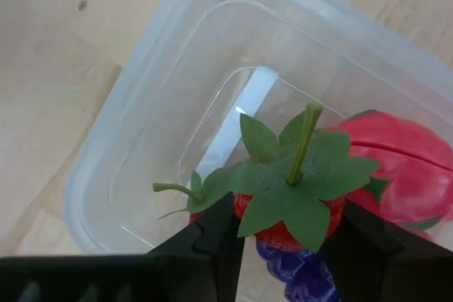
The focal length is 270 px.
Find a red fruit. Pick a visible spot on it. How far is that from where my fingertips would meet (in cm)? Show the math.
Where the fingertips would meet: pixel (283, 200), depth ≈ 11.0 cm
Red fruit: pixel (429, 191), depth ≈ 9.7 cm
Ahead = object depth - fingertip depth = 9.7 - 11.0 = -1.3 cm
Right of the fingertips ≈ 5.2 cm
Down from the fingertips ≈ -0.5 cm
Total distance = √(ahead² + right² + down²) = √((-1.3)² + 5.2² + (-0.5)²) = 5.4 cm
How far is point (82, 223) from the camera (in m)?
0.151
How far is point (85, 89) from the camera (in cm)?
14.4
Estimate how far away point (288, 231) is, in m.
0.071
